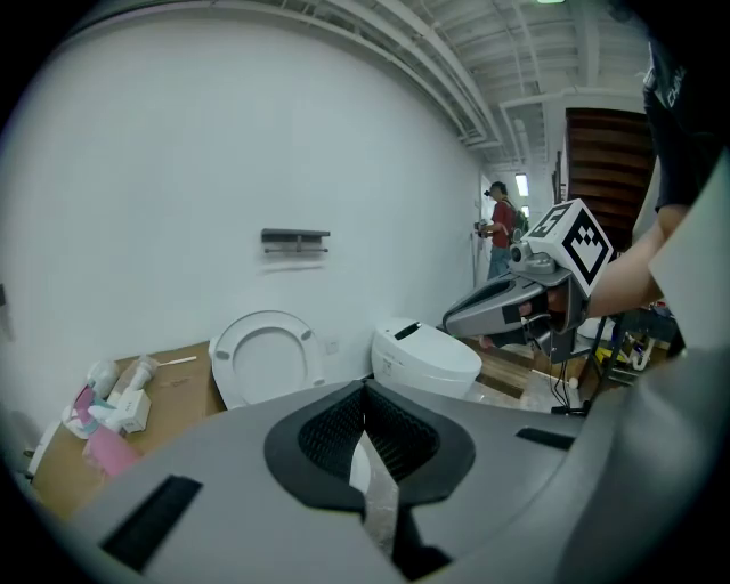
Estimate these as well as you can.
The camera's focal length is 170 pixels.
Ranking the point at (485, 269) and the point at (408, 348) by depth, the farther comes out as the point at (485, 269).
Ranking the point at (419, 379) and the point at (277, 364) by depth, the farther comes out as the point at (419, 379).
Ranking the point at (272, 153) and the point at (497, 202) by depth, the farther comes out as the point at (497, 202).
